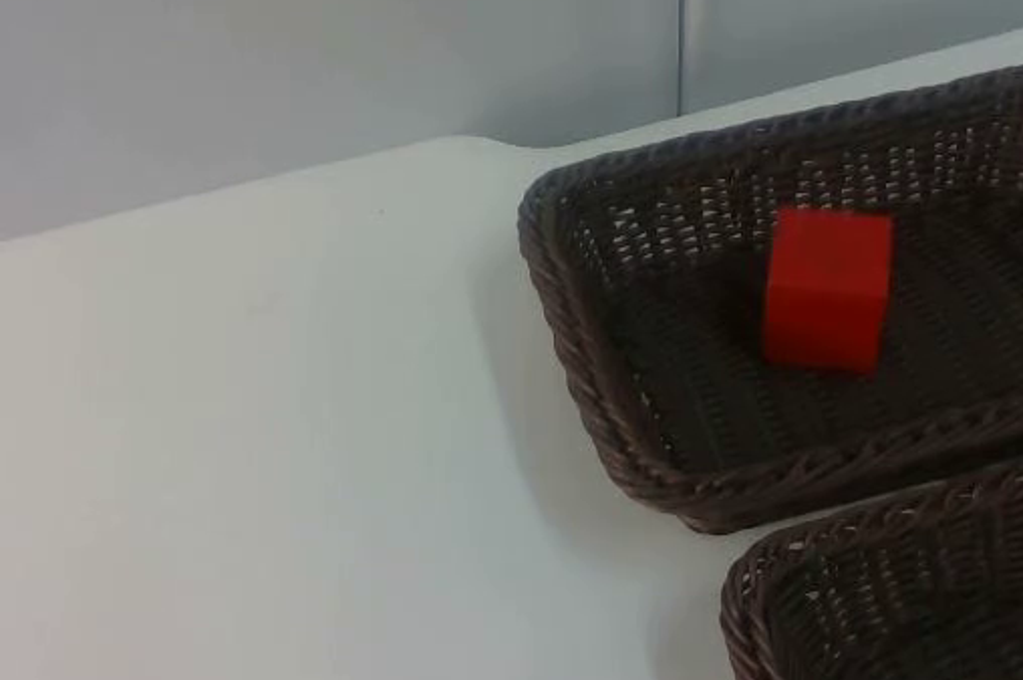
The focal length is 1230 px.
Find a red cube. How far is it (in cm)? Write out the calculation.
Pixel: (830, 256)
Edge pixels: (820, 367), (834, 211)
Size in the image = √((834 − 820)² + (367 − 211)²) = 157 px
Actual size ≈ 6.7 cm
Distance from the camera = focal length × actual size ÷ size in the image = 1230 × 6.7 ÷ 157 = 52.5 cm
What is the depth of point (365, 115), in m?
0.641
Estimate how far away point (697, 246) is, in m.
0.582
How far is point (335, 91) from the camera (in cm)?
62.4
